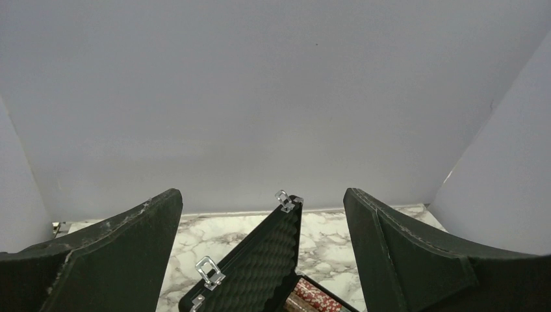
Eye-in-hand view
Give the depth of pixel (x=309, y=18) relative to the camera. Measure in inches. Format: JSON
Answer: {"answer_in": 21.6}
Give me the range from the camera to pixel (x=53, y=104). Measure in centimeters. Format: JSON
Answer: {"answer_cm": 52.9}
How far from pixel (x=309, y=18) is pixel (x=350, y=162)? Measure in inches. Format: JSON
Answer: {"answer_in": 16.5}
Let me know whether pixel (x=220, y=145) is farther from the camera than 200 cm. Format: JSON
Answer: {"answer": false}
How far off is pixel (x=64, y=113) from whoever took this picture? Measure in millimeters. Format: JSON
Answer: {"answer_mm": 544}
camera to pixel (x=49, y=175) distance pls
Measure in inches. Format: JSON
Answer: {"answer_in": 24.0}
